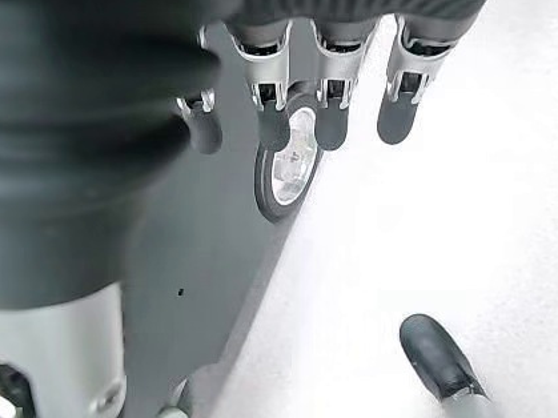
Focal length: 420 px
**Question:** Depth check: which is nearer the camera, pixel (353, 212) or pixel (334, 55)? Tell me briefly.
**Answer:** It looks like pixel (334, 55) is nearer.

**Question:** distance camera pixel (237, 288)
Tell me briefly.
**Answer:** Around 0.572 m.

**Question:** What is the depth value of pixel (482, 68)? Tell me briefly.
**Answer:** Looks like 0.653 m.

**Question:** Estimate how far from the lens pixel (341, 81) is. Tell me briefly.
**Answer:** That's 0.164 m.

**Question:** Depth check: is pixel (159, 400) in front of pixel (453, 112) from the camera's point of view? Write 1 for yes and 0 for no.
**Answer:** 1

**Question:** Please give distance of pixel (341, 81) from pixel (334, 55). Tell me briefly.
**Answer:** approx 0.018 m

**Question:** Could you tell me how far apart pixel (453, 112) and pixel (237, 288) really are? Tell me briefly.
**Answer:** ~0.411 m

**Question:** Calculate the distance from pixel (353, 212) to pixel (159, 400). Tell me briefly.
**Answer:** roughly 0.376 m

